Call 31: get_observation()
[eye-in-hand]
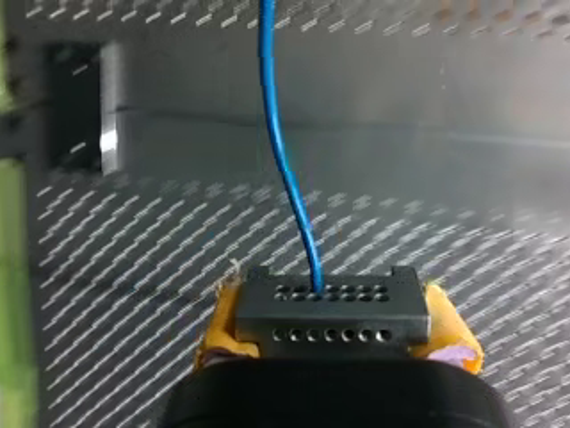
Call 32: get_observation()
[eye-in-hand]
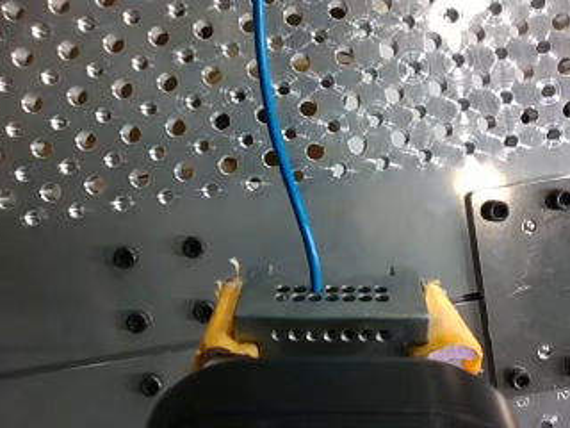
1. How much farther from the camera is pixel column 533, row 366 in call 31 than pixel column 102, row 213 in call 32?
16.4 centimeters
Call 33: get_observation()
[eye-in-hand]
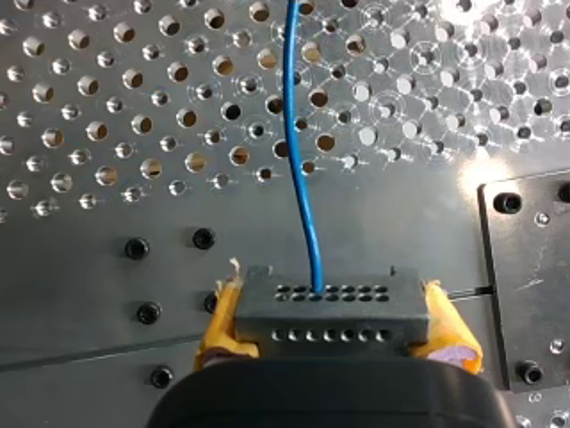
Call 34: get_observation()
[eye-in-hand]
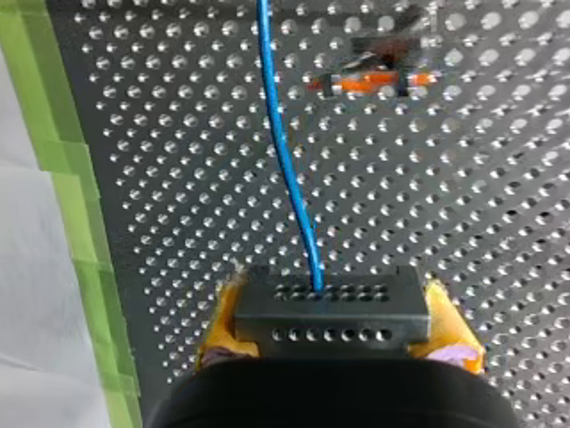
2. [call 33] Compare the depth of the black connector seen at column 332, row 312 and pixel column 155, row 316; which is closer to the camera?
the black connector seen at column 332, row 312
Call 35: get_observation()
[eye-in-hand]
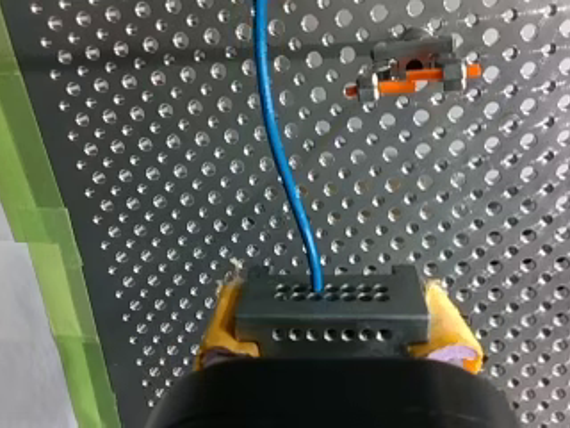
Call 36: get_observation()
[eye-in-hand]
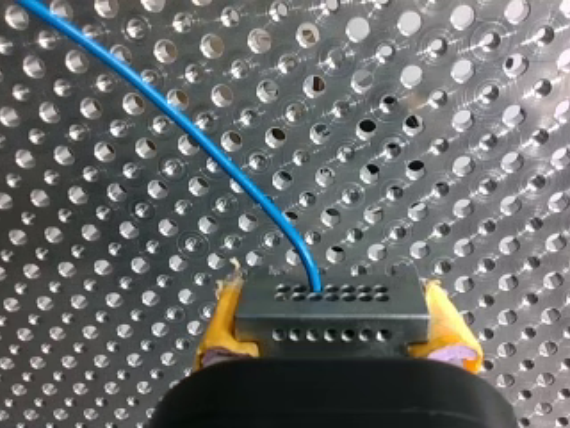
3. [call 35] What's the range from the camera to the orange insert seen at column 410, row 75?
15.7 centimeters
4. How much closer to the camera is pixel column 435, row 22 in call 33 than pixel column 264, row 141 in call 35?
10.4 centimeters
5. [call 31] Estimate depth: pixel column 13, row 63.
45.3 centimeters
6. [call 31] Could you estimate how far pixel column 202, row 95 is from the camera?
42.4 centimeters
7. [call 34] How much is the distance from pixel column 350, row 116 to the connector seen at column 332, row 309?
25.3 centimeters
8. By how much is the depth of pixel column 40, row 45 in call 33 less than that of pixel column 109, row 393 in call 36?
7.6 centimeters
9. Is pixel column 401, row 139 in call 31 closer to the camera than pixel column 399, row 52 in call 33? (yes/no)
no
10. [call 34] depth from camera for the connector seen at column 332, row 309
11.3 centimeters
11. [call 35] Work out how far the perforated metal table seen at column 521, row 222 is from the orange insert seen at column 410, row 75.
20.4 centimeters
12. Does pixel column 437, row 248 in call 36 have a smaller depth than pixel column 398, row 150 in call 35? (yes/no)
yes
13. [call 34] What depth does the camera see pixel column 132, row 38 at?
37.6 centimeters
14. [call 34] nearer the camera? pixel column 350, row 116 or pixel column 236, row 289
pixel column 236, row 289
